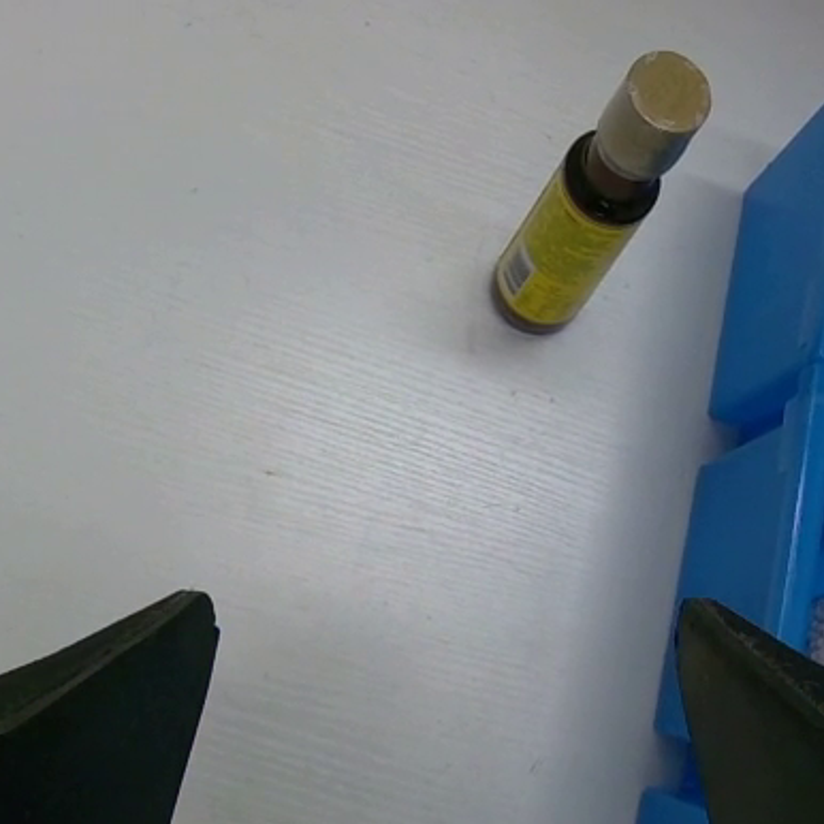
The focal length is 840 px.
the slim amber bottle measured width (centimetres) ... 3.4
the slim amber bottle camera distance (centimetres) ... 28.9
